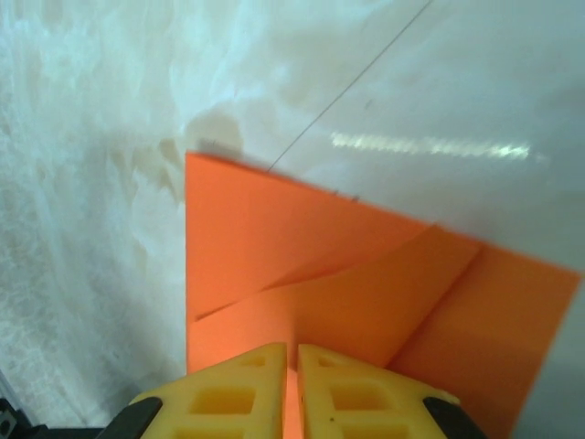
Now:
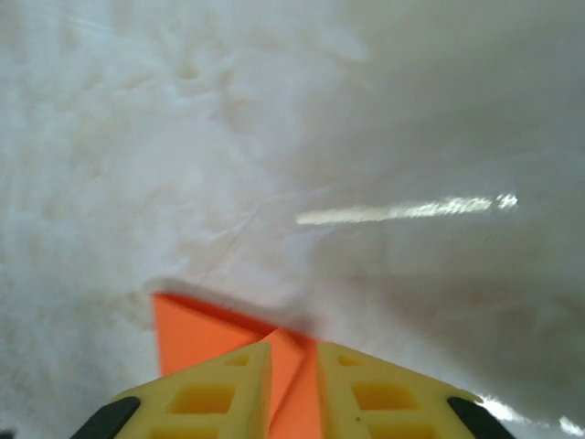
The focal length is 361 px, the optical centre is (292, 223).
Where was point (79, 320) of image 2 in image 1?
[88, 181]
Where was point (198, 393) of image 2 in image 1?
on the gripper
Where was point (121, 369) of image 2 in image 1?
[139, 254]
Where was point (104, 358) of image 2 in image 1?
[118, 235]
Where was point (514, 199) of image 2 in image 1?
out of view
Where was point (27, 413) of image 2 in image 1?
[28, 288]
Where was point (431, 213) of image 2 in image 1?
out of view
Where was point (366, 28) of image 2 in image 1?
out of view
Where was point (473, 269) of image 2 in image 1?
out of view
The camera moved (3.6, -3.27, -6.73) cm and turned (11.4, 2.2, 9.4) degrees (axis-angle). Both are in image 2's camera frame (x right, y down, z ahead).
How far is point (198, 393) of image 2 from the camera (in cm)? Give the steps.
Same point in image 1: it moves with the camera, so can't triangulate
Depth ≈ 7.1 cm
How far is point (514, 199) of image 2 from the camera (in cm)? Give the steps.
Same point in image 1: out of view, so can't triangulate
Depth ≈ 8.7 cm
